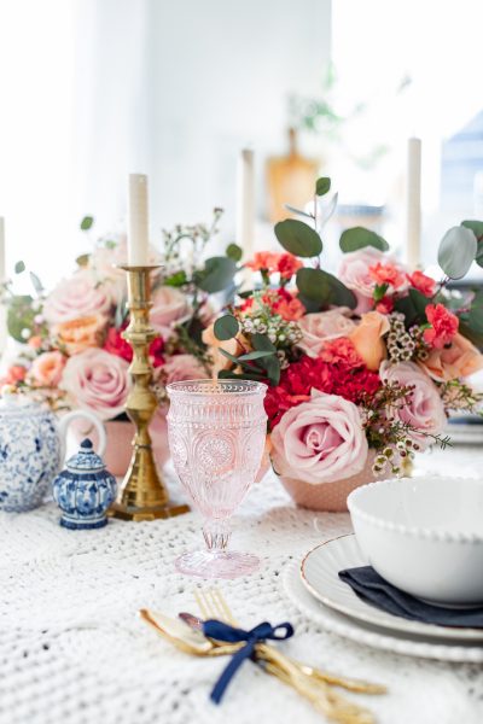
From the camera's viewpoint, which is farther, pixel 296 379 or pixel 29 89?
pixel 29 89

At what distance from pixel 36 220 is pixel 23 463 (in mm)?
2117

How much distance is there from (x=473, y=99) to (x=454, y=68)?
7.1 inches

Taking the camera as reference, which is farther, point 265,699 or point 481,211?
point 481,211

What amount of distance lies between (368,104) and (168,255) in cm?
330

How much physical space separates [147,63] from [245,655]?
363 centimetres

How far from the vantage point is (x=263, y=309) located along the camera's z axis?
3.54ft

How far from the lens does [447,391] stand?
1.08 meters

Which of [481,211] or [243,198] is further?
[481,211]

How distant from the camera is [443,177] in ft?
14.5

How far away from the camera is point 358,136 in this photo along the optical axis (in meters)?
4.38

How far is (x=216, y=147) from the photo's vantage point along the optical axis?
4.23 meters

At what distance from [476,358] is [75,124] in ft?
8.09

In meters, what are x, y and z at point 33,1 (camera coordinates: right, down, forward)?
(-0.71, -1.23, 3.01)

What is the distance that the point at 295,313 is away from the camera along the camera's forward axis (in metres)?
1.10

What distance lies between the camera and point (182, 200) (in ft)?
13.4

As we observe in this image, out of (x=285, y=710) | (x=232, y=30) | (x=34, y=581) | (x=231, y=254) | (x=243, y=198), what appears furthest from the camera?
(x=232, y=30)

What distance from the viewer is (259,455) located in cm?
92

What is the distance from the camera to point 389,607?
69 centimetres

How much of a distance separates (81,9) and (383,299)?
102 inches

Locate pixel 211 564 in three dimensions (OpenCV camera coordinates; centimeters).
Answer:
(-3, 20, 90)

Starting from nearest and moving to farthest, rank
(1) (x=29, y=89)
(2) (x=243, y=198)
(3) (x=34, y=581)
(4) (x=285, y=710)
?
(4) (x=285, y=710) < (3) (x=34, y=581) < (2) (x=243, y=198) < (1) (x=29, y=89)

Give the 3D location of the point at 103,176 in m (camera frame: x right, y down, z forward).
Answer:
(-0.53, -0.70, 3.36)
